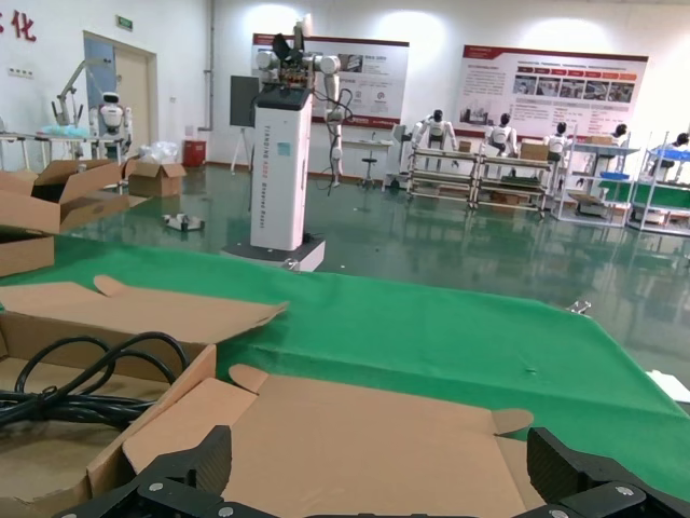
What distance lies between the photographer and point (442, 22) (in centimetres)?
596.6

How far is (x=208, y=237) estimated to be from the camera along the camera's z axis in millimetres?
3760

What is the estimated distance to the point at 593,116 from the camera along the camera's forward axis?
5.944 metres

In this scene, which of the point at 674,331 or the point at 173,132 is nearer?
the point at 674,331

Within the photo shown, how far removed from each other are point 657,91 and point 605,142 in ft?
3.050

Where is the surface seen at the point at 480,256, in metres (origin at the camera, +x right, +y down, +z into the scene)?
(1.264, -0.050, 4.016)

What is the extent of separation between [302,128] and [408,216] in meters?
2.915

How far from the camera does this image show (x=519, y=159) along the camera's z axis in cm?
579.0

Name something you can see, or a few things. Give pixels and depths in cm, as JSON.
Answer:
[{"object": "open lid", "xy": [367, 448], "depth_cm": 36.9}]

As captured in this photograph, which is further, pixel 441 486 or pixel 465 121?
pixel 465 121

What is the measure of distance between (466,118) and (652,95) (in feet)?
8.103

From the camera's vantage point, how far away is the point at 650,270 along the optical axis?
13.207 feet

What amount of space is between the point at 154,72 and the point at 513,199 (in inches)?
212.25

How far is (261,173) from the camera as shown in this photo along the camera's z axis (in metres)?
2.527

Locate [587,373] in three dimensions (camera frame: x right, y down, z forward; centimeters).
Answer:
(31.5, 14.8, 55.0)

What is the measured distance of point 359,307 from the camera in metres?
0.683

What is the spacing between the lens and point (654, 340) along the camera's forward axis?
8.656 ft

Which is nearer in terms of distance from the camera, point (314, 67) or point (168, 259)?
point (168, 259)
